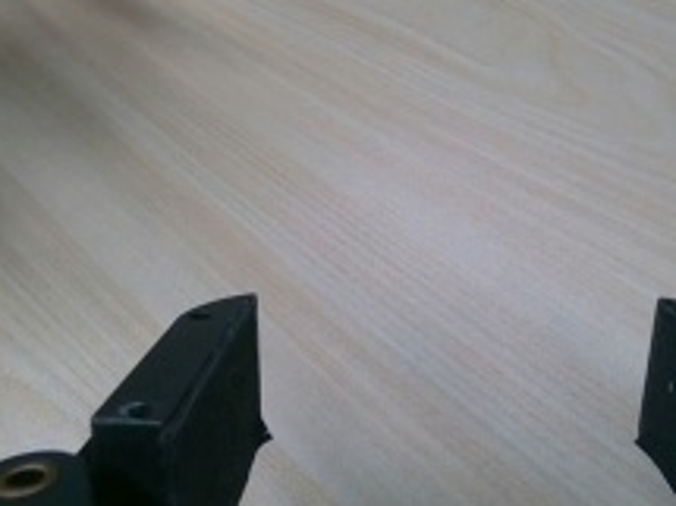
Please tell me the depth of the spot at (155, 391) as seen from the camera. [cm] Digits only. 7.3
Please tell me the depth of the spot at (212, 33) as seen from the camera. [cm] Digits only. 23.7
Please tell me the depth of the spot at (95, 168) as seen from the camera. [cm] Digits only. 20.1
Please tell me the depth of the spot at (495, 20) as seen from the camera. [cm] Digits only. 21.9
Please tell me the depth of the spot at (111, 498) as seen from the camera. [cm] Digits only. 6.8
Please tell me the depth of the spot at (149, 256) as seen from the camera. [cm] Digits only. 17.6
